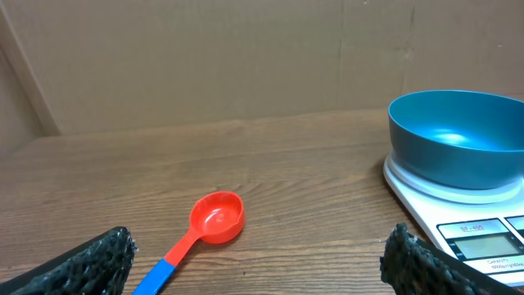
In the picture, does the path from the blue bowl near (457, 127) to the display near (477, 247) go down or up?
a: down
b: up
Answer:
a: down
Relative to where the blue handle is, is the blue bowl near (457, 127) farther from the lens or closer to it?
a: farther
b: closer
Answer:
a: farther
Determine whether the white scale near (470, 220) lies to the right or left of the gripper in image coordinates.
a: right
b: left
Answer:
a: right
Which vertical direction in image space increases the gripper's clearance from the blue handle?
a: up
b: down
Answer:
a: up
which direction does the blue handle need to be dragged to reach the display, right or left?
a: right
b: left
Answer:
a: right
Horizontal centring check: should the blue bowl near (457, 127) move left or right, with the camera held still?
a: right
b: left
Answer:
b: left
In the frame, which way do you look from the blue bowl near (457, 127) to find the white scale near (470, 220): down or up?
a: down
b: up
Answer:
a: down
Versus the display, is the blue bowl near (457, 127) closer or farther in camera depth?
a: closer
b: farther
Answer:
b: farther
